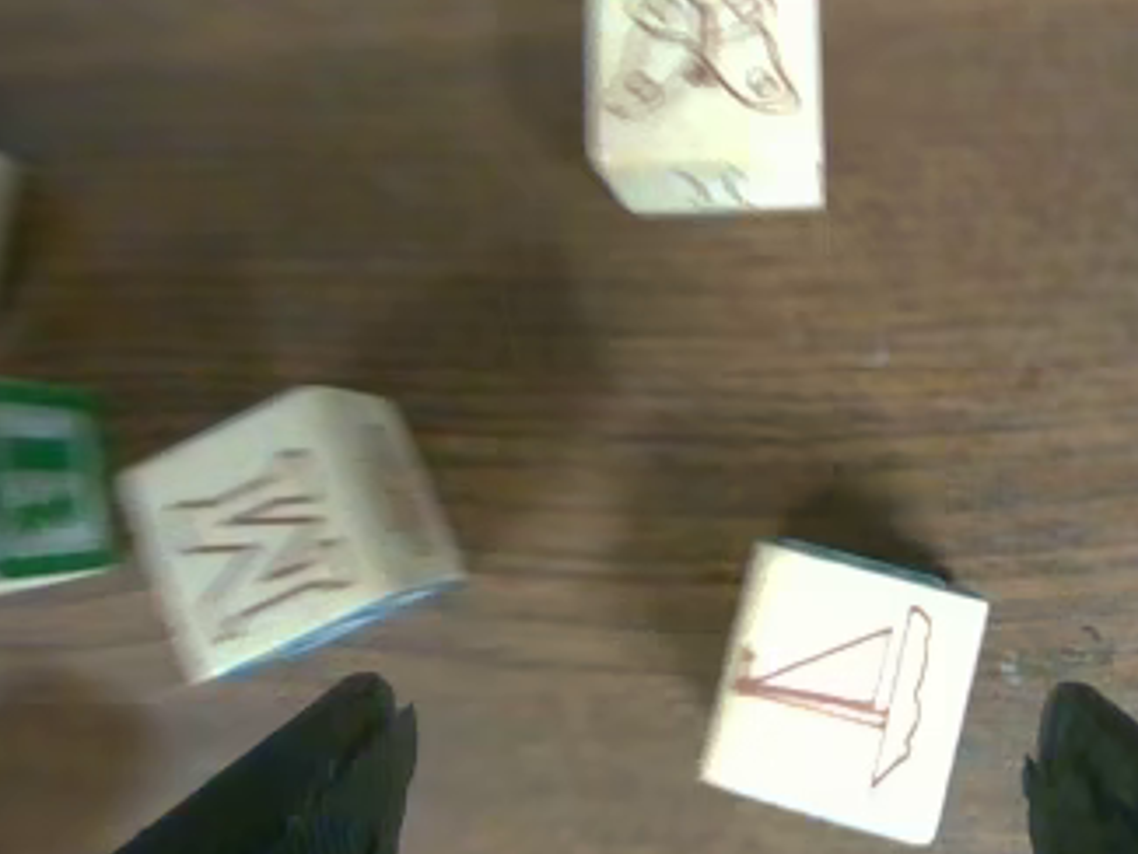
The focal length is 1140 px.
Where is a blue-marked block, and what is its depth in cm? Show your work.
Location: (288, 530)
Opposite edges: (150, 580), (425, 467)
Span in pixels = sqrt((425 - 150)^2 + (580 - 467)^2) = 297 px
Actual span: about 4.1 cm
Depth = focal length * actual span / span in pixels = 1140 * 4.1 / 297 = 15.7 cm
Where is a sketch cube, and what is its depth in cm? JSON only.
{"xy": [849, 687], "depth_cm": 14.1}
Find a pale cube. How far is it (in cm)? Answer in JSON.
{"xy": [705, 75], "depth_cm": 15.4}
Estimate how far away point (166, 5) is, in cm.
19.9
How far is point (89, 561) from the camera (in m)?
0.177
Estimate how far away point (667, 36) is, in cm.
15.5
